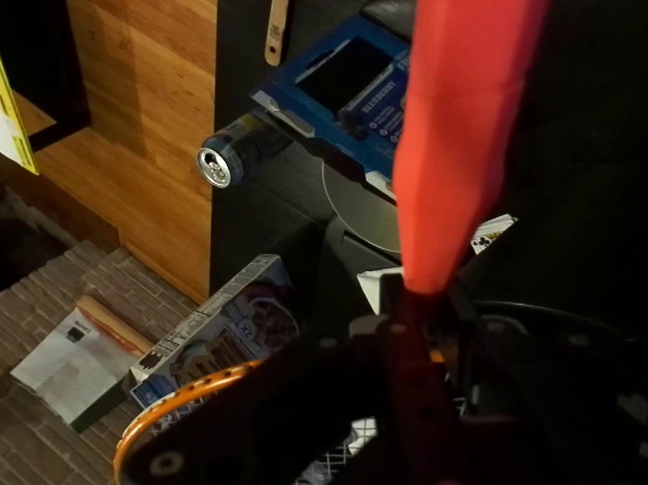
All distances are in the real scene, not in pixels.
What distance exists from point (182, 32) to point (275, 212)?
4.472 ft

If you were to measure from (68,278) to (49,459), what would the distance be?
1190 mm

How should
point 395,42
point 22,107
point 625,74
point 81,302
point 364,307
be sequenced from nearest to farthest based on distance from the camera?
1. point 625,74
2. point 395,42
3. point 364,307
4. point 22,107
5. point 81,302

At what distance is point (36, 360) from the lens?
315.0cm

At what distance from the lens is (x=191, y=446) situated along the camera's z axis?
8.7 cm

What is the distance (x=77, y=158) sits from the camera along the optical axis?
121.80 inches

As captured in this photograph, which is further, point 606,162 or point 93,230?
point 93,230

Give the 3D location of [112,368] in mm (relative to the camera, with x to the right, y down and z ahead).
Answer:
(-1362, 816, 3224)

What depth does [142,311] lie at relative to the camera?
139.21 inches

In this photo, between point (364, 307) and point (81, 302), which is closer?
point (364, 307)

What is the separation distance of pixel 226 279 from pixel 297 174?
1.422 feet

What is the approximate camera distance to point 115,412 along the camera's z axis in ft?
10.953

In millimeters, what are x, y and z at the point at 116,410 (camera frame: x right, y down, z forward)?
(-1383, 1125, 3335)

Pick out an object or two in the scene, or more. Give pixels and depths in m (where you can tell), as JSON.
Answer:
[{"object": "drink can", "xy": [234, 154], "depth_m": 0.634}, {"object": "racket", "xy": [461, 147]}, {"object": "blue box", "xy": [370, 111], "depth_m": 0.471}, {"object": "carton", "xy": [234, 328], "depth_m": 0.882}]

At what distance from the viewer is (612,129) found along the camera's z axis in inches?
18.02

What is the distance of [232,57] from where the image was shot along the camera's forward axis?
0.688 meters

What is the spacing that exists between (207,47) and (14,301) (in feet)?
8.178

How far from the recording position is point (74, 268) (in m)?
3.620
